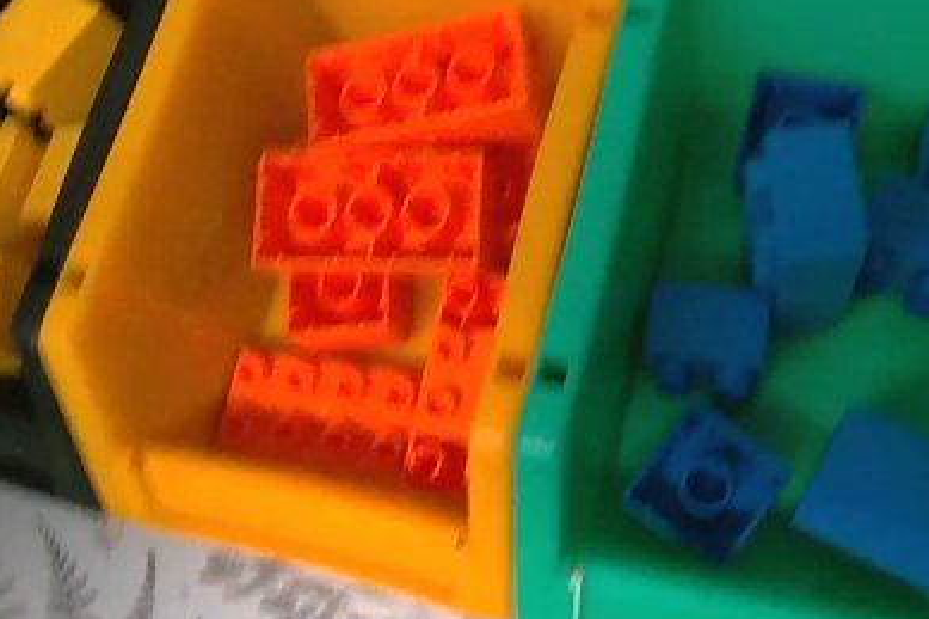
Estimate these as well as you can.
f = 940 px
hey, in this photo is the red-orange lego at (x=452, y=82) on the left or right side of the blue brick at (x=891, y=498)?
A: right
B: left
B

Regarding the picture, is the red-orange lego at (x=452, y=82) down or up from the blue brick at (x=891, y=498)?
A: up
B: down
A

